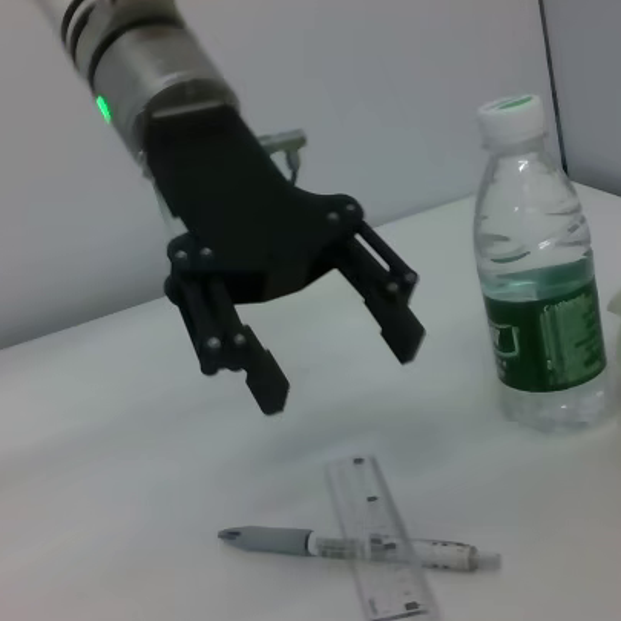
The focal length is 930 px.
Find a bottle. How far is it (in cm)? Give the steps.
Position in the image: (540, 292)
Endpoints: (512, 96), (558, 429)
Span in the image = sqrt((558 - 512)^2 + (429 - 96)^2) = 336 px
Physical span ≈ 18.0 cm
Depth = focal length * physical span / span in the image = 930 * 18.0 / 336 = 49.8 cm
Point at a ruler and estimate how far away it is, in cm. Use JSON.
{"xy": [381, 560], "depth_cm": 44.4}
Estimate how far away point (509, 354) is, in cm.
50.0
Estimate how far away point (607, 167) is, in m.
0.90
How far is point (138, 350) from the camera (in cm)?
77.7
